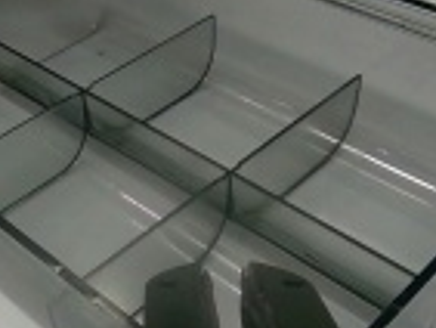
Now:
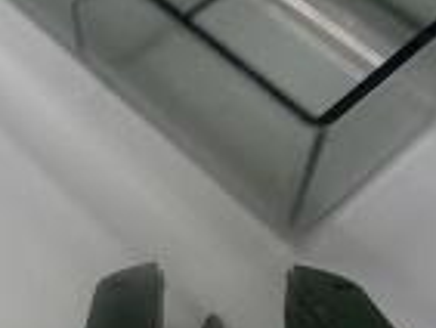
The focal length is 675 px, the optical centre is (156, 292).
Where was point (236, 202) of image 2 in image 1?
out of view
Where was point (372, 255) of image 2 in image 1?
out of view
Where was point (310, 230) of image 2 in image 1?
out of view
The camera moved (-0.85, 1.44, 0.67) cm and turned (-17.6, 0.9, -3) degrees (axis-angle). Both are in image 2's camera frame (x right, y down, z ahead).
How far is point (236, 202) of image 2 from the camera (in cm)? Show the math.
Match in image 1: out of view, so can't triangulate
Depth by eye ≈ 14.6 cm
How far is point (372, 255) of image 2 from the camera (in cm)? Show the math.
Match in image 1: out of view, so can't triangulate
Depth by eye ≈ 14.0 cm
